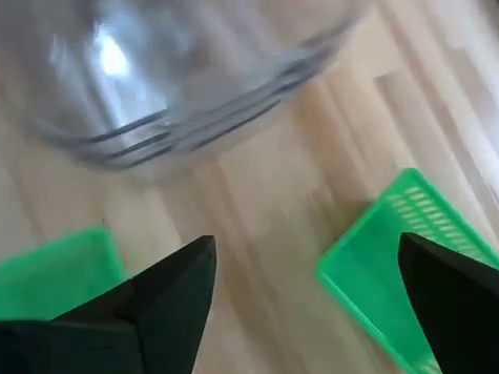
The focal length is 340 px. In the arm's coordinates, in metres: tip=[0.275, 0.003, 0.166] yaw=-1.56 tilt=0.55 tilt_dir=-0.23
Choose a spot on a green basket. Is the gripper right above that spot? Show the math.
Green basket: at (33, 287)
Going straight down, the gripper lands at: (259, 250)
Error right in the picture ~ -0.169 m
Error up in the picture ~ -0.028 m
Picture right, in the arm's axes = (cos(yaw), sin(yaw)) = (cos(-1.56), sin(-1.56)) = (0.011, -1.000)
Picture up, in the arm's axes = (-sin(yaw), cos(yaw)) = (1.000, 0.011)
Move = error right * picture right + error up * picture up = -0.169 * (0.011, -1.000) + (-0.028) * (1.000, 0.011) = (-0.030, 0.169) m
Target = tip + move = (0.275, 0.003) + (-0.030, 0.169) = (0.245, 0.172) m
Length of the move = sqrt((-0.030)**2 + 0.169**2) = 0.172 m
Lined up (within 0.02 m)? 0.172 >= 0.02, so no
